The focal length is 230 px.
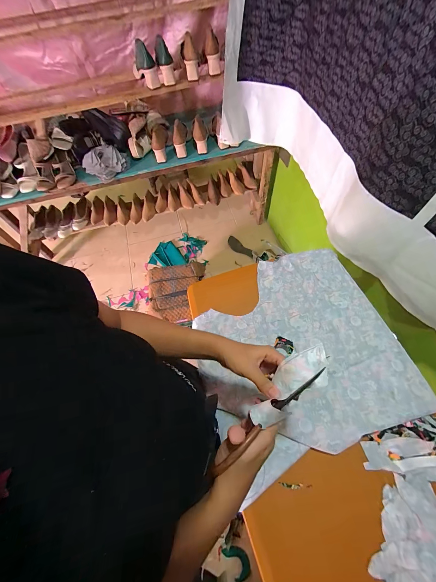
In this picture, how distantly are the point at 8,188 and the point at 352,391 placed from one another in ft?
5.20

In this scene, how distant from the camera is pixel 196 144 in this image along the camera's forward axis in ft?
3.66

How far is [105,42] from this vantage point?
3.348 ft

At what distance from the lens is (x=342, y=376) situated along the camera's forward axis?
0.55 meters

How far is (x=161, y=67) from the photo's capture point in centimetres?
95.9

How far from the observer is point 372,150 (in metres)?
0.63

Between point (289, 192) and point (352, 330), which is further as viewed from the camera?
point (289, 192)

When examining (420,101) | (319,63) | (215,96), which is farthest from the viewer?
(215,96)

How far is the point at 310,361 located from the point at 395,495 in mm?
417

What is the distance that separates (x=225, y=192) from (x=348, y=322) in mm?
1237

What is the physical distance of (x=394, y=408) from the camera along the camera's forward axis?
50.4 centimetres

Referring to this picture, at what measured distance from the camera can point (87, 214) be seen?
1.54 m

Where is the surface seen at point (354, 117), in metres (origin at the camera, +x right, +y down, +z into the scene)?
(0.409, -0.517, 0.701)

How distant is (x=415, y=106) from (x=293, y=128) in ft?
2.34

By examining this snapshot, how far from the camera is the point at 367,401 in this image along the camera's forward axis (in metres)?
0.52

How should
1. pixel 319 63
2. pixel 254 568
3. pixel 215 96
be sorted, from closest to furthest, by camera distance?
pixel 319 63 → pixel 254 568 → pixel 215 96

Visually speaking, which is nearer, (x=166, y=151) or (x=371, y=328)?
(x=371, y=328)

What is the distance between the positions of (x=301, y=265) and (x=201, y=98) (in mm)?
1271

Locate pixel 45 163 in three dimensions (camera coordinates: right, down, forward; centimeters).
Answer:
(-81.3, -60.1, 110.4)

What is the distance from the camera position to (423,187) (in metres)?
0.54

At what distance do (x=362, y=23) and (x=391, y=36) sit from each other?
0.500 ft

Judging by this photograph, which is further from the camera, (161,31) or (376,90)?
(161,31)

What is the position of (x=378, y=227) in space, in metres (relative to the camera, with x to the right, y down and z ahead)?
(0.473, -0.188, 0.691)
